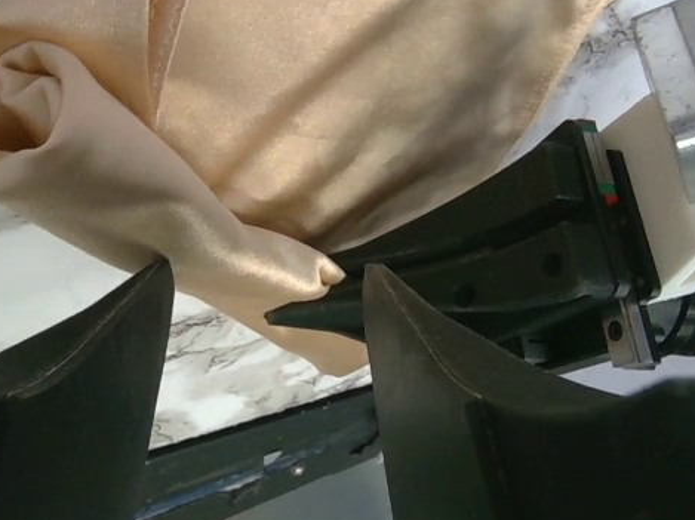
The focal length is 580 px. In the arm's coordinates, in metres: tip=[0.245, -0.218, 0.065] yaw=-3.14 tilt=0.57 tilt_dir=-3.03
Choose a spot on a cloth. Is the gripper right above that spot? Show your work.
Cloth: pixel (263, 74)
Where the gripper would land: (234, 233)
Offset right in the image ≈ 0.028 m
Offset up in the image ≈ 0.024 m
Image right, in the arm's axes = (cos(yaw), sin(yaw)) = (cos(-3.14), sin(-3.14)) = (-1.000, -0.002)
Image up, in the arm's axes = (-sin(yaw), cos(yaw)) = (0.002, -1.000)
Move = offset right * image right + offset up * image up = 0.028 * (-1.000, -0.002) + 0.024 * (0.002, -1.000) = (-0.028, -0.024) m
Target = tip + move = (0.245, -0.218) + (-0.028, -0.024) = (0.217, -0.242) m
Length of the move = sqrt((-0.028)^2 + (-0.024)^2) = 0.037 m
Lined up (within 0.02 m)? 0.037 >= 0.02, so no
